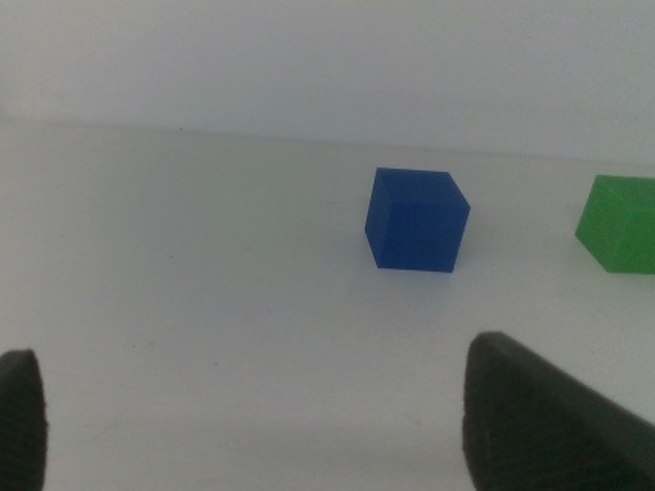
Input: In 'from the camera, the blue cube near (419,206) is on the ___ of the green cube near (641,220)', which option is correct, right or left?
Output: left
Input: Which side of the green cube near (641,220) do I nudge, right or left, so it ends up farther from the middle of the image?
Output: left
Input: To keep clear of the blue cube near (419,206), should the operator jog the gripper to the left or right, as seen in the camera image?
Output: left
